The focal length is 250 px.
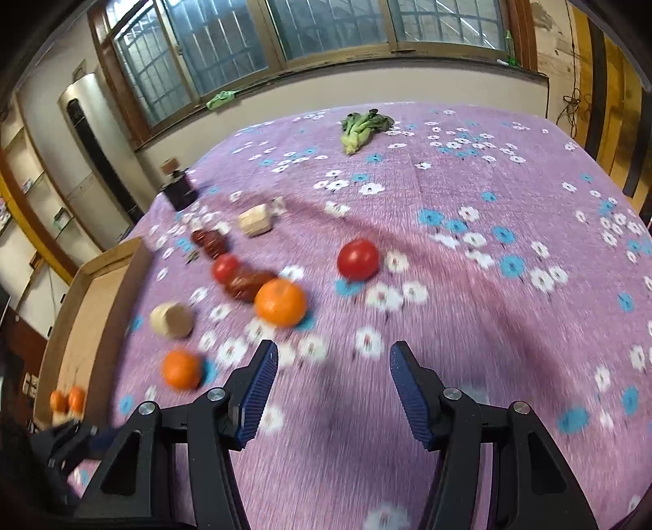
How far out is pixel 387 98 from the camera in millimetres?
953

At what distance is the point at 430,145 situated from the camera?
0.31 m

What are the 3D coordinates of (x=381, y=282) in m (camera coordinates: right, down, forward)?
(0.037, 0.001, 0.185)

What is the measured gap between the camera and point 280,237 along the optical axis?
245mm

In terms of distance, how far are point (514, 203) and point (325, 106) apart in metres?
1.19

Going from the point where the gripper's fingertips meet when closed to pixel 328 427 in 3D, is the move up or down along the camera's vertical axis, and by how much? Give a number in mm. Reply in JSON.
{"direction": "down", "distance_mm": 50}

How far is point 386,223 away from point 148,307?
27.6 centimetres

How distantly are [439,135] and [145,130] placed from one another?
7.176ft

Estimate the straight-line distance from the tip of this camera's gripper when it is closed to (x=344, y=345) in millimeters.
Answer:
35

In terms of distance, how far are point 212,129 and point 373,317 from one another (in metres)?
1.65

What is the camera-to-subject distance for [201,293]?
22.7 cm

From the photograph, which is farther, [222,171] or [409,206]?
[222,171]

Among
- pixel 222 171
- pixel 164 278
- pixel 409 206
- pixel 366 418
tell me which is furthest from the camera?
pixel 222 171

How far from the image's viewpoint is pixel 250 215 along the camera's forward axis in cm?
24.5

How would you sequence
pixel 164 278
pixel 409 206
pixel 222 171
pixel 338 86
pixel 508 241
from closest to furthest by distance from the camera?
pixel 508 241
pixel 409 206
pixel 164 278
pixel 222 171
pixel 338 86

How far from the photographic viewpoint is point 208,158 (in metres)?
0.53

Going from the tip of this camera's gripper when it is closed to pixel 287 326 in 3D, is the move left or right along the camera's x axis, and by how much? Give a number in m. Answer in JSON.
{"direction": "left", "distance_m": 0.032}

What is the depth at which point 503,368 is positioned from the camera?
0.12 metres

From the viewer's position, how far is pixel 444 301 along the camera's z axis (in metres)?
0.16

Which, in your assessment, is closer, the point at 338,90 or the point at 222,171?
the point at 222,171

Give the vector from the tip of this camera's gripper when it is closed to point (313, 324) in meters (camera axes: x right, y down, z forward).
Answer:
(-0.015, -0.005, 0.048)

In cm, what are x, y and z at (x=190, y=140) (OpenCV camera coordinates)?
(-96.5, -95.9, 131.7)

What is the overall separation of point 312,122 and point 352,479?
0.61m

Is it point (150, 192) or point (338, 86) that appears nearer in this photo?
point (338, 86)

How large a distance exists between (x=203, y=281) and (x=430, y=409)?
0.24 meters

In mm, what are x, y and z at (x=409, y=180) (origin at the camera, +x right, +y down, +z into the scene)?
(88, -115, 262)

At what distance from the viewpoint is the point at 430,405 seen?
0.07m
